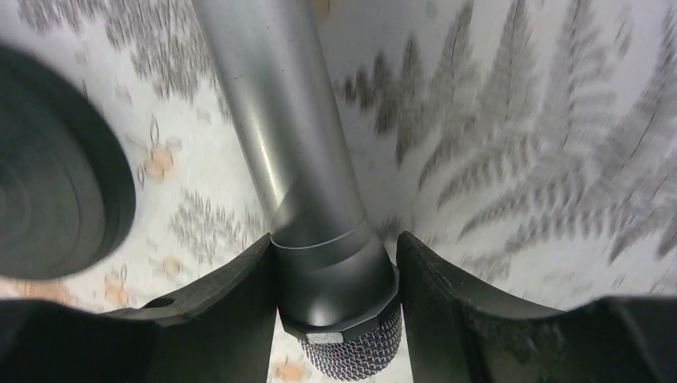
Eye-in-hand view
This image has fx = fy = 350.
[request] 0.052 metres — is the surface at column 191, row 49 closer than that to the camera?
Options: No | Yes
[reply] No
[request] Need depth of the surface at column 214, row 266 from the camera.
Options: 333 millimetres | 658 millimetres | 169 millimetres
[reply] 169 millimetres
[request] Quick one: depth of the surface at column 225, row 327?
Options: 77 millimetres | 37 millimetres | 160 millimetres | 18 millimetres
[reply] 77 millimetres
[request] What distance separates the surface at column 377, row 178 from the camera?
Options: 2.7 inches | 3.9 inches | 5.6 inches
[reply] 5.6 inches
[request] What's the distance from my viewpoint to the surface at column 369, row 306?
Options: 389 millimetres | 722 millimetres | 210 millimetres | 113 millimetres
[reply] 113 millimetres
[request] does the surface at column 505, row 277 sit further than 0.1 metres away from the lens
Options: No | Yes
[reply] Yes
